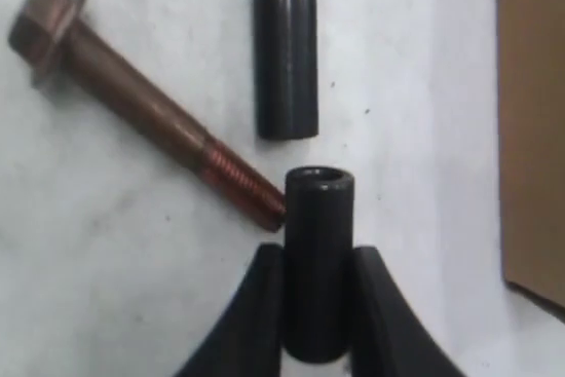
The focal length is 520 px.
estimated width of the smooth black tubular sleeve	15 millimetres
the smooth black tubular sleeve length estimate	42 millimetres
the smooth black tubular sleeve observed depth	109 millimetres
